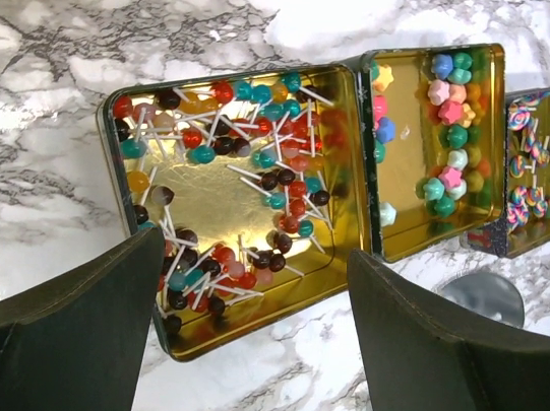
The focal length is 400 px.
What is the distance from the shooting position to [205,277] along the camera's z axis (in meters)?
0.29

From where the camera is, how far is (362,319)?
0.410 ft

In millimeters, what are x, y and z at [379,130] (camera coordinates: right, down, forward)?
(92, -66, 351)

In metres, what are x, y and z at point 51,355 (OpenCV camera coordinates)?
(-0.044, 0.030, 0.077)

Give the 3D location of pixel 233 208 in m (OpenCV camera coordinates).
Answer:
(-0.032, 0.002, 0.305)

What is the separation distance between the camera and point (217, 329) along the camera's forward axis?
0.28m

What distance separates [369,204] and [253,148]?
10.1 cm

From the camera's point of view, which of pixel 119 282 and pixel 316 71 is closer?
pixel 119 282

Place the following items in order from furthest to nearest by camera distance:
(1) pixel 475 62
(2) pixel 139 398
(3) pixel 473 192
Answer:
(3) pixel 473 192
(1) pixel 475 62
(2) pixel 139 398

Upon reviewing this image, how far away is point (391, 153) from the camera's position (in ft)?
1.25

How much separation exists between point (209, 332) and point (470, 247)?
342 millimetres

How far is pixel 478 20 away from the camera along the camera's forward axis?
424 millimetres

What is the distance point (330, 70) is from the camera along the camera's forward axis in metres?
0.29

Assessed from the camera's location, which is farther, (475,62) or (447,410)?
(475,62)

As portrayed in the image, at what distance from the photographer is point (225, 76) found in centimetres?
25.6

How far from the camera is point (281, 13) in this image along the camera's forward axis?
1.008ft

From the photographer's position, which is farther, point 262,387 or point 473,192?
point 473,192

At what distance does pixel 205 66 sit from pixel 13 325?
24.6 cm

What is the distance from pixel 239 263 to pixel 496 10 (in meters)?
0.40

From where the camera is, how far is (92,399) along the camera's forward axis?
0.09 meters

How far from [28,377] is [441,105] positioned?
42.2 centimetres

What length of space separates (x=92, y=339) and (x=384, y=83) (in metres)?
0.32

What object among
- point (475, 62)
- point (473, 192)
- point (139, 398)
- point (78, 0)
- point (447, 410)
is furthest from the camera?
point (473, 192)
